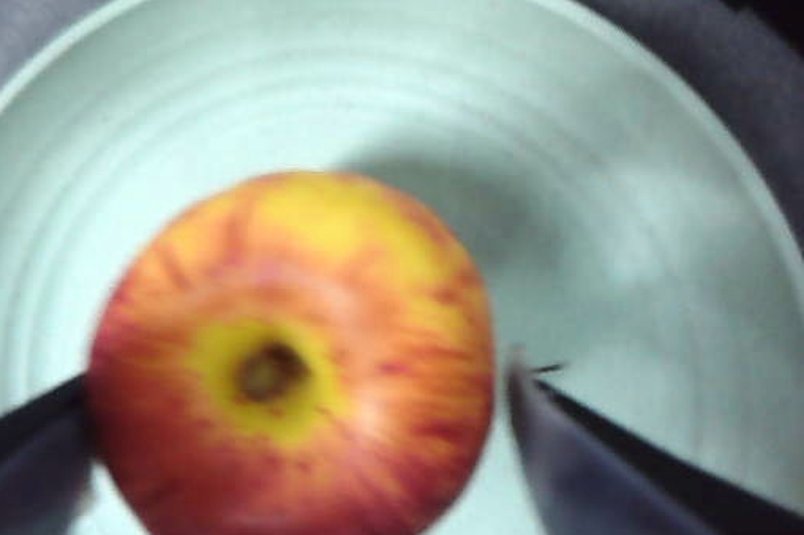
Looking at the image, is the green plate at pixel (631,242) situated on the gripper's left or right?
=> Right.
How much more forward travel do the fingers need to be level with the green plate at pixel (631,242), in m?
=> ~0.029 m.
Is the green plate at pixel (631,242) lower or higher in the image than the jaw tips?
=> Higher.
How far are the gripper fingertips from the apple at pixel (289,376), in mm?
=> ~24 mm.
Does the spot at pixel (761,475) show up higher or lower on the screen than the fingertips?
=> Lower.
